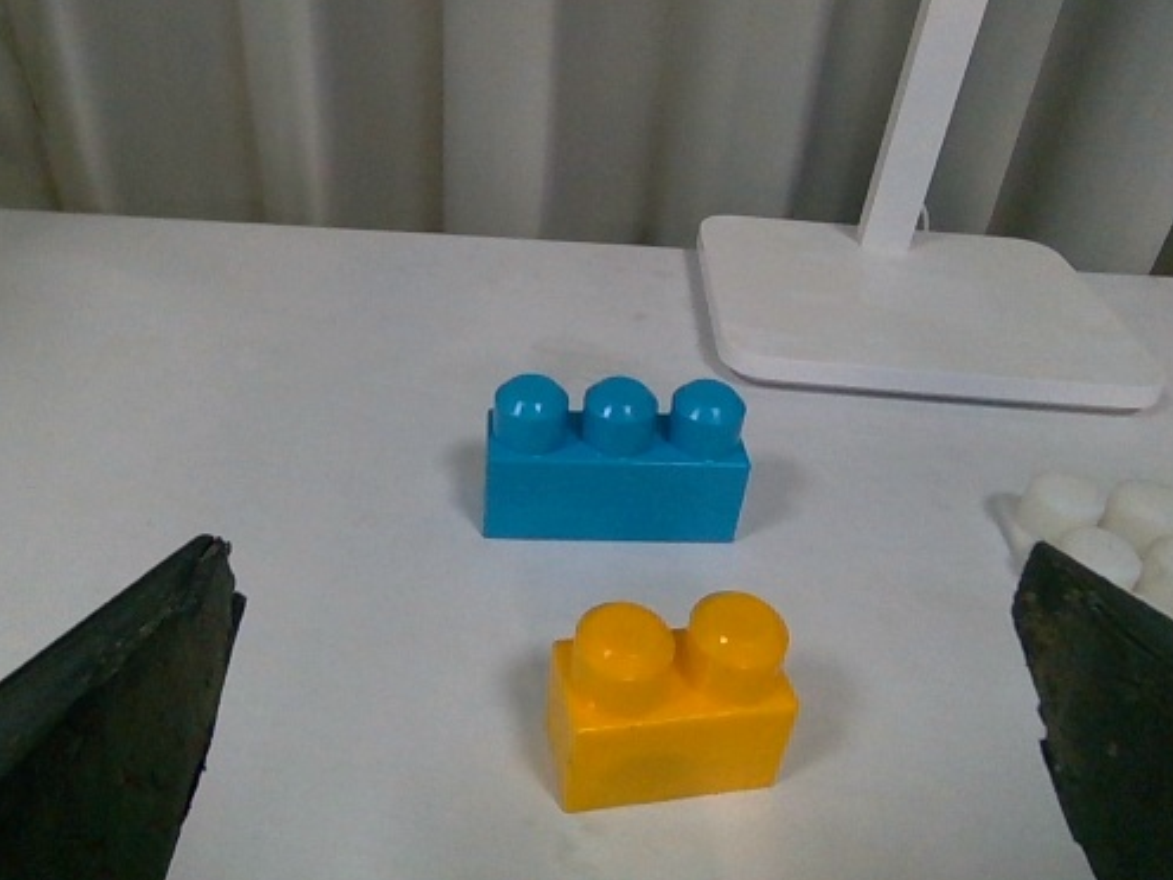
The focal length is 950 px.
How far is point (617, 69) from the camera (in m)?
0.608
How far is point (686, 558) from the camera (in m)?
0.355
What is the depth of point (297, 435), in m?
0.408
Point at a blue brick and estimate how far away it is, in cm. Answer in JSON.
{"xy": [614, 468], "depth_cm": 33.9}
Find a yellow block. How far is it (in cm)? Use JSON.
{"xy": [657, 715], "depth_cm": 24.8}
